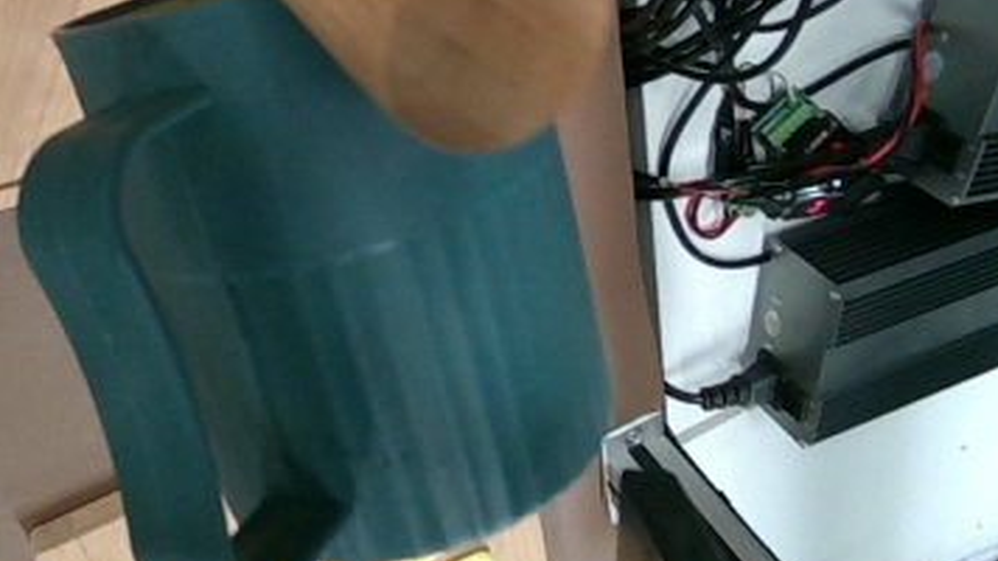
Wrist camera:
Is the gripper's aim off the cup located at <326, 335> by no more than 17 mm?

no

